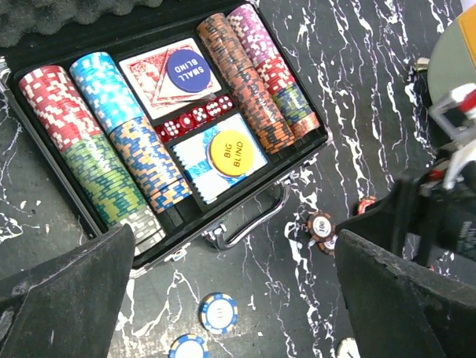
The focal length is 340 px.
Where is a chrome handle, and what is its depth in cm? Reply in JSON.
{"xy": [214, 236], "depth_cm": 33.4}
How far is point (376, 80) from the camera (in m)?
0.543
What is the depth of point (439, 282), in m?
0.085
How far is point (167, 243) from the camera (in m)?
0.302
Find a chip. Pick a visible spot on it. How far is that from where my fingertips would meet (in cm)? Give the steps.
Where the fingertips would meet: at (231, 233), depth ≈ 14.9 cm
Chip: at (219, 311), depth ≈ 34.8 cm
Ahead = object depth − fingertip depth = 34.8 − 14.9 = 19.9 cm
Right of the fingertips ≈ -1.6 cm
Down from the fingertips ≈ 10.4 cm
Straight-line distance = √(ahead² + right² + down²) = √(19.9² + (-1.6)² + 10.4²) = 22.5 cm
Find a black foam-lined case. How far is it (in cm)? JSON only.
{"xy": [31, 35], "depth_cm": 28.1}
